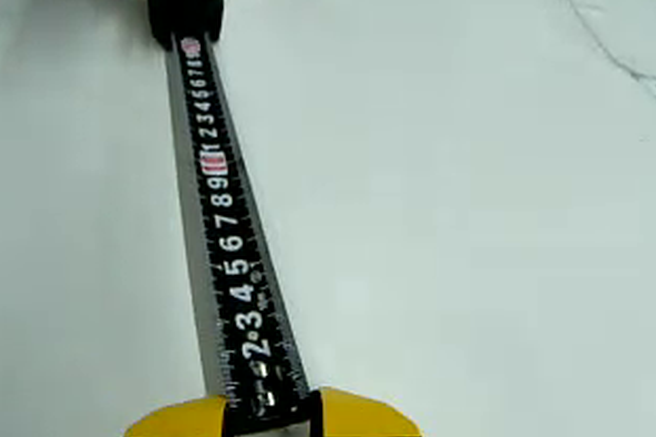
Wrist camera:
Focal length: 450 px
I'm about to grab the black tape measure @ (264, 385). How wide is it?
I'd say 2.8 cm.
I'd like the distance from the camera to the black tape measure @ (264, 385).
Approximately 11.5 cm.
